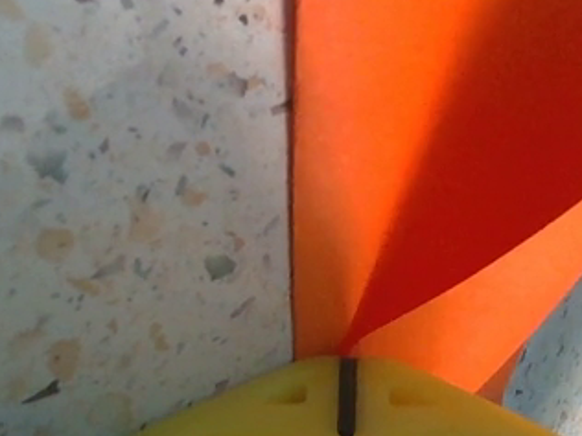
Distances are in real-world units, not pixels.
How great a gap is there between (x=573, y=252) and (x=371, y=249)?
0.186 feet

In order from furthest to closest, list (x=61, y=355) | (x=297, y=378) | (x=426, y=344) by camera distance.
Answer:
(x=426, y=344) → (x=297, y=378) → (x=61, y=355)

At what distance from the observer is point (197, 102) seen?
0.066 metres

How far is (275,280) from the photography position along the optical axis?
83mm

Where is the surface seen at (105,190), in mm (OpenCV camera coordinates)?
(-16, -2, 62)

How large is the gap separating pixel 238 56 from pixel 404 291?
41 millimetres

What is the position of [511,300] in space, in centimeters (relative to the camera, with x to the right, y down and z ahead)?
(3.7, 1.4, 11.9)

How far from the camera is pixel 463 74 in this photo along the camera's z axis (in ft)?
0.296

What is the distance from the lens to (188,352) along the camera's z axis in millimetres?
77

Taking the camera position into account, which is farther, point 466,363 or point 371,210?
point 466,363

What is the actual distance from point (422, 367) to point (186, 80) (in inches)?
2.45

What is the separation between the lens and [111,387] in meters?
0.071

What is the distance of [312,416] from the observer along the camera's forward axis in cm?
7.6

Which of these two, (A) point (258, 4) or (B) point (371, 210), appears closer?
(A) point (258, 4)

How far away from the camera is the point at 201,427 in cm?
7.5

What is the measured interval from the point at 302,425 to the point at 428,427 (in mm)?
12

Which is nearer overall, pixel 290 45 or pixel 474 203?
pixel 290 45

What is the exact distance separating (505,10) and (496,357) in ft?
0.199

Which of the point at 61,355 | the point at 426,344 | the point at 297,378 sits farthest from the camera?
the point at 426,344

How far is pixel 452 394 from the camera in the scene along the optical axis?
0.080 metres

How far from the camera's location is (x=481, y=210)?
95 millimetres

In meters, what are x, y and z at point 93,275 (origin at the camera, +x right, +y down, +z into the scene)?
(-0.017, 0.005, 0.064)

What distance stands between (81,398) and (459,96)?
2.22 inches
